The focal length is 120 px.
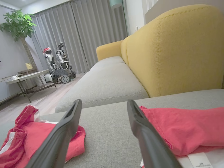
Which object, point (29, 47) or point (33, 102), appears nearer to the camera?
point (33, 102)

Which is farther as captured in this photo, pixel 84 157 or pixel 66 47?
pixel 66 47

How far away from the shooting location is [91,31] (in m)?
3.541

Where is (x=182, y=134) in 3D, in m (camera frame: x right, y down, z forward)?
(0.126, 0.090, 0.207)

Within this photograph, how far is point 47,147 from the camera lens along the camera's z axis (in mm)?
58

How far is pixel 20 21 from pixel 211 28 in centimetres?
368.2

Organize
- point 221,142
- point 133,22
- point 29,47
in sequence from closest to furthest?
1. point 221,142
2. point 133,22
3. point 29,47

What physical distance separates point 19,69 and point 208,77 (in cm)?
358.5

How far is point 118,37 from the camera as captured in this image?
3.580m

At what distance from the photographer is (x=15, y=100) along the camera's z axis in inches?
92.85

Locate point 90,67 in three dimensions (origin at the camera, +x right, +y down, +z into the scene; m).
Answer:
(-0.727, -0.525, 3.841)

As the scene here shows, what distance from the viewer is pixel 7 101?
2.360 meters

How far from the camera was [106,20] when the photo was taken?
345.1cm

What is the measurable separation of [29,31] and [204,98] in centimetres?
385.7

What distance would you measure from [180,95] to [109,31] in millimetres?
3488

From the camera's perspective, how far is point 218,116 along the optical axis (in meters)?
0.234

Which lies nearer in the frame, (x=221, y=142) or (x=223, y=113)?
(x=221, y=142)

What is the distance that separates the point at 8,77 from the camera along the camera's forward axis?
7.232ft

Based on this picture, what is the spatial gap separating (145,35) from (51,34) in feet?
12.436

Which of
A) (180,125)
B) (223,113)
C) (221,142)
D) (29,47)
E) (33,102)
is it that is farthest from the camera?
(29,47)

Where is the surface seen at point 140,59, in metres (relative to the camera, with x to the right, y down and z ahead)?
(0.184, -0.160, 0.791)

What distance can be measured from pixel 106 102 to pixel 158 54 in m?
0.337

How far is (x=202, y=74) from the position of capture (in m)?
0.525
